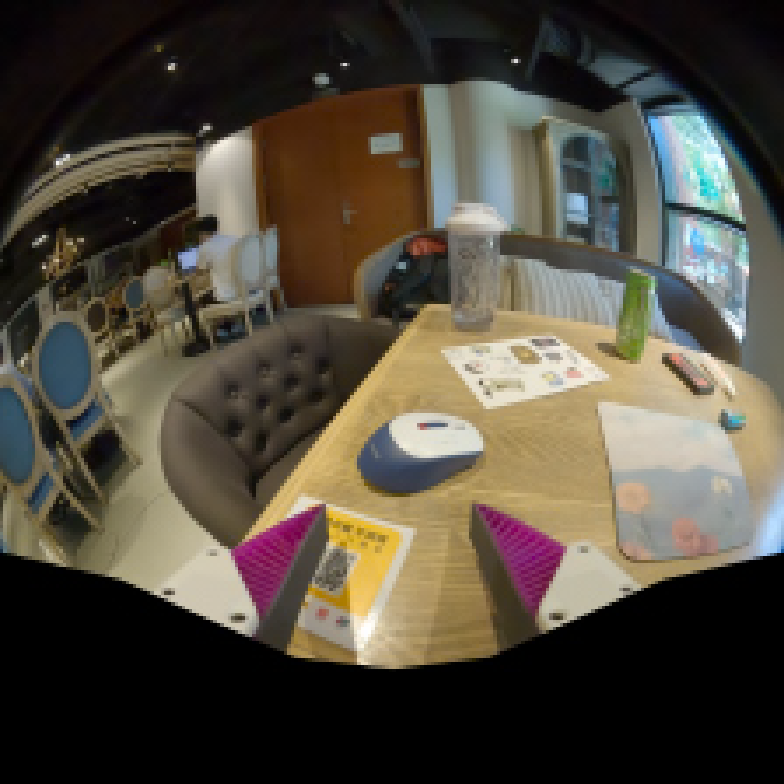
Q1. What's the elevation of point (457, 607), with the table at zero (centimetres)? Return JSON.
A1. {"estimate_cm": 0.0}

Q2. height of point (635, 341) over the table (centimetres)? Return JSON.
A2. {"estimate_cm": 3.3}

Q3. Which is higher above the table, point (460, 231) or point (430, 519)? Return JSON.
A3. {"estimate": "point (460, 231)"}

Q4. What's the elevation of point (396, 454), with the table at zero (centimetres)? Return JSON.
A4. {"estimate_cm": 3.0}

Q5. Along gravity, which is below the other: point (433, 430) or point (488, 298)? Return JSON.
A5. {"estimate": "point (433, 430)"}

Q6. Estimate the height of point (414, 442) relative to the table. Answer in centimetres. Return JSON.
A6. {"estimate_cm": 3.2}

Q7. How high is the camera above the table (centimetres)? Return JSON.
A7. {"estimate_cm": 20.3}

